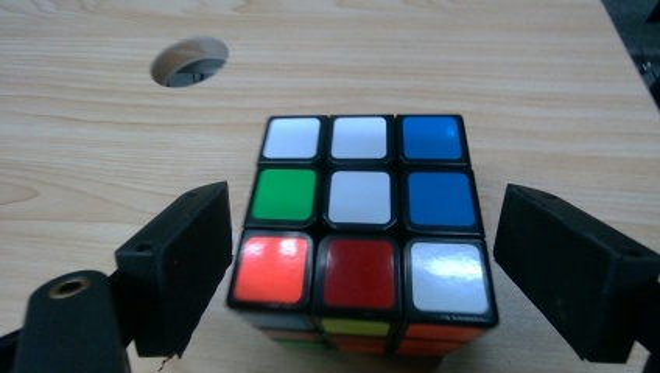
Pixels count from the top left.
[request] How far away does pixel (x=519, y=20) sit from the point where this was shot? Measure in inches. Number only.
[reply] 7.9
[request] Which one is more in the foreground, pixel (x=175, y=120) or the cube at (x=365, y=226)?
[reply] cube at (x=365, y=226)
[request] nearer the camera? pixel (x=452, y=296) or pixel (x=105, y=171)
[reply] pixel (x=452, y=296)
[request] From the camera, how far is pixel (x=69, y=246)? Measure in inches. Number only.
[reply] 5.8
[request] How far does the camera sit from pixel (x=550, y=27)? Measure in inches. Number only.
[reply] 7.7
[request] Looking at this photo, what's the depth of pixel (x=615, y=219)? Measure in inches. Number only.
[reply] 5.1
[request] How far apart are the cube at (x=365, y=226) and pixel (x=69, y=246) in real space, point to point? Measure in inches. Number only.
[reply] 5.6
